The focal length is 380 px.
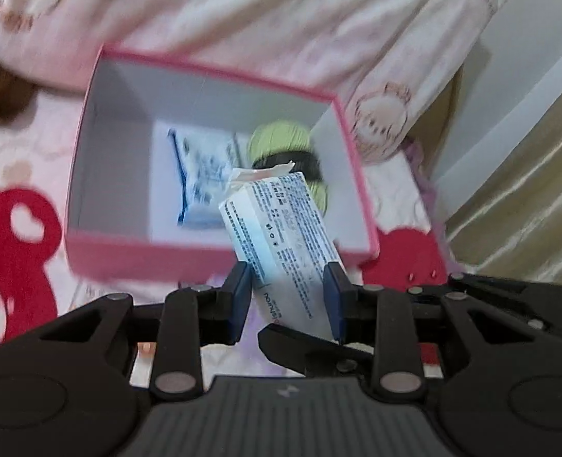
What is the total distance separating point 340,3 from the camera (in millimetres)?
382

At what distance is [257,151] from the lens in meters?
0.436

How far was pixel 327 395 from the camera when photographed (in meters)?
0.059

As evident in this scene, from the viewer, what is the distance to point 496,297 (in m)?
0.164

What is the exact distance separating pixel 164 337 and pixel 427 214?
567 mm

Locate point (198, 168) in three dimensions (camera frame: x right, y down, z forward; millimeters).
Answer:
(-93, -67, 420)

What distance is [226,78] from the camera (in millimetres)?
390

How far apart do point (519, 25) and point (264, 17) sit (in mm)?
636

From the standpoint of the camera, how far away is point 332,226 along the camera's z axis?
443mm

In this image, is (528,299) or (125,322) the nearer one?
(125,322)

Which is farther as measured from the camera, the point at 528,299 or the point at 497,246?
the point at 497,246

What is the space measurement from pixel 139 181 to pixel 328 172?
0.724 feet

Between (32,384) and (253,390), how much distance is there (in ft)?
0.135

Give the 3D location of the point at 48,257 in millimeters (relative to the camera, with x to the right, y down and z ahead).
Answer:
(-226, 34, 325)

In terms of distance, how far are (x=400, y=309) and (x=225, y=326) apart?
0.154ft

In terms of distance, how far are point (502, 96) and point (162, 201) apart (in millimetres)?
862

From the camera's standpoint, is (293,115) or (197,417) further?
(293,115)

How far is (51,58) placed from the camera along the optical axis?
31.9cm

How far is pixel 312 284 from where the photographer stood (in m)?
0.157

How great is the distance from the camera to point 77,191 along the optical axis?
31.0cm

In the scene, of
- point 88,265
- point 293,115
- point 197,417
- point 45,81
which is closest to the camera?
point 197,417

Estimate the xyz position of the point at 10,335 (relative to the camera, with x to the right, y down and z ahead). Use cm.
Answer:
(-24.5, 10.6, 27.6)

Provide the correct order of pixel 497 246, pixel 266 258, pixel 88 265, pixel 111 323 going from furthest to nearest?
pixel 497 246 → pixel 88 265 → pixel 266 258 → pixel 111 323
